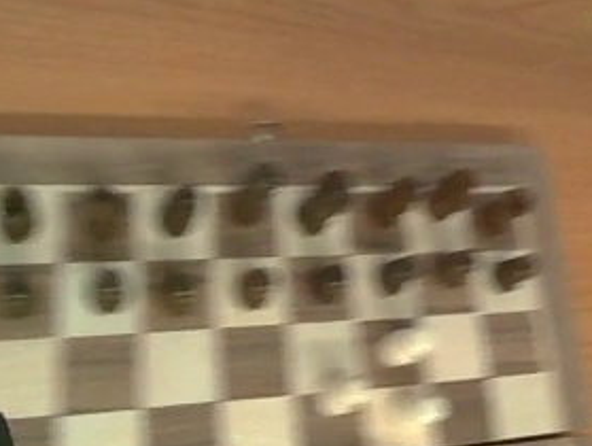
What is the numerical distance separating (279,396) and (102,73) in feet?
0.561

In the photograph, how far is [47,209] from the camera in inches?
13.86

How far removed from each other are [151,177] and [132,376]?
84mm

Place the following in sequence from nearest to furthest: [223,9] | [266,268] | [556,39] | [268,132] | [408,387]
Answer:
[266,268], [408,387], [268,132], [223,9], [556,39]

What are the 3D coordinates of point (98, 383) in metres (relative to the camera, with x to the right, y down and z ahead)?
(-0.075, 0.062, 0.337)

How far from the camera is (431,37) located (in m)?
0.452

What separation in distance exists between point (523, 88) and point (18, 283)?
0.283 metres

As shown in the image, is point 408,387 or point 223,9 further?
point 223,9

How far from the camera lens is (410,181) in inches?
13.97

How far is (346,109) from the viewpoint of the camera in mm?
426

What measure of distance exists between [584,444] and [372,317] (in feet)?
0.386

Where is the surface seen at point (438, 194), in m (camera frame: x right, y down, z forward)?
(0.066, -0.013, 0.378)

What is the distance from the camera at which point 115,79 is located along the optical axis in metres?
0.399

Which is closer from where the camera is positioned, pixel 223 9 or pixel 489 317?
pixel 489 317

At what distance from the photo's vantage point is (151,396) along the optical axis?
1.117 ft

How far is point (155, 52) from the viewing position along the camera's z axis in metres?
0.408

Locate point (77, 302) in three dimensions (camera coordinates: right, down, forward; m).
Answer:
(-0.086, 0.031, 0.344)

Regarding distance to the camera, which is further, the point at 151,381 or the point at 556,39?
the point at 556,39

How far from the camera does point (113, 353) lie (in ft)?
1.120

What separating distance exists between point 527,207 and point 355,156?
0.277 ft

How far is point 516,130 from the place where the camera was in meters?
0.449

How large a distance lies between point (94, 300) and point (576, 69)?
303 mm

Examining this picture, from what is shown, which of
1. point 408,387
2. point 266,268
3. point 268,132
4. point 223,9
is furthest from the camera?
point 223,9
